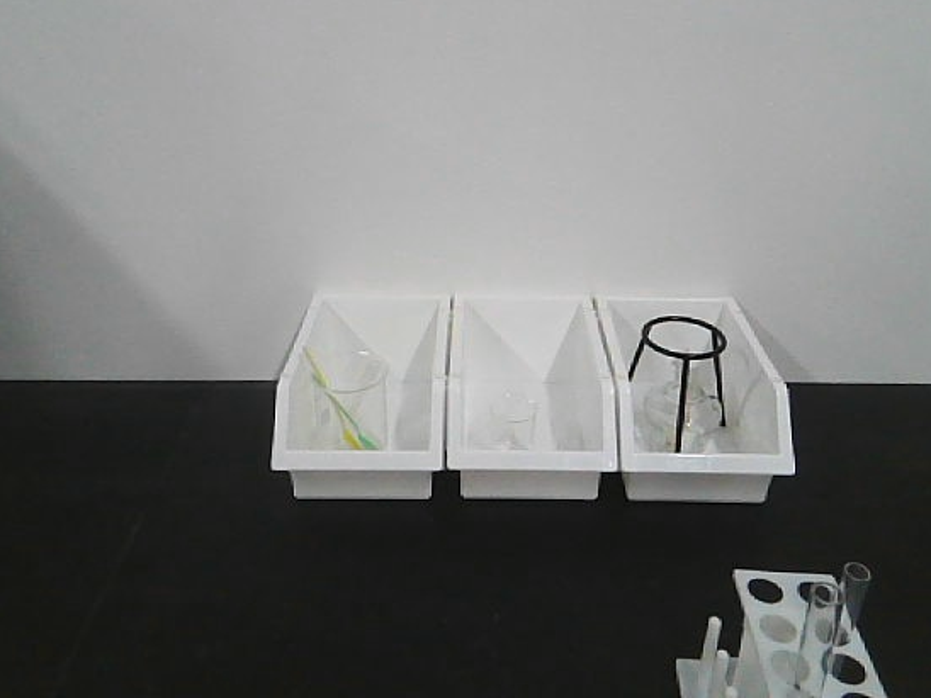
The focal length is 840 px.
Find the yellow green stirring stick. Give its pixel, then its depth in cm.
(352, 435), 87.2 cm
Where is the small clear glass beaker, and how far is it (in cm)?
(515, 394), 95.6 cm
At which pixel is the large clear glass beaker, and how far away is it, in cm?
(347, 388), 95.7 cm
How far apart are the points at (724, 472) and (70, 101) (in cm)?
74.1
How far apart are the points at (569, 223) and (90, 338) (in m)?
0.566
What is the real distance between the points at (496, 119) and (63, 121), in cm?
44.7
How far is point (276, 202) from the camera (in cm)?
89.3
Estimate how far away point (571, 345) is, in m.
0.944
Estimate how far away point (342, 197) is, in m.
0.894
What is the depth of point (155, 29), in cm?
83.1
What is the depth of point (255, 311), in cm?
94.7
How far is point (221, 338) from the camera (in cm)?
96.3
